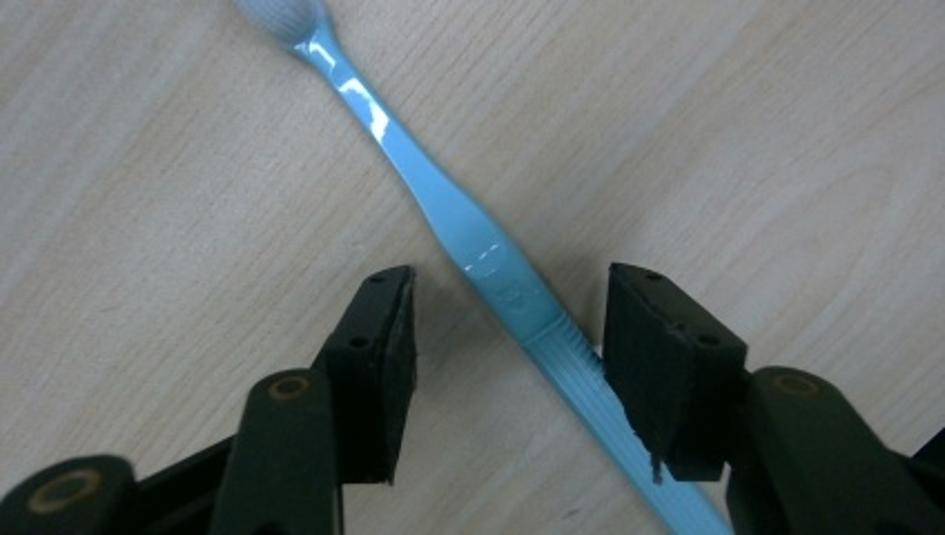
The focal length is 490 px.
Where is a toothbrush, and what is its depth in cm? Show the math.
Position in the image: (486, 257)
Opposite edges: (469, 278), (512, 242)
Span in pixels = sqrt((512 - 469)^2 + (278 - 242)^2) = 56 px
Real span ≈ 1.2 cm
Distance = focal length * real span / span in pixels = 490 * 1.2 / 56 = 10.5 cm
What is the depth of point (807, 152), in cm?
11.0
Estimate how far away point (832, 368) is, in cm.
12.2
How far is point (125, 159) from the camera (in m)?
0.100
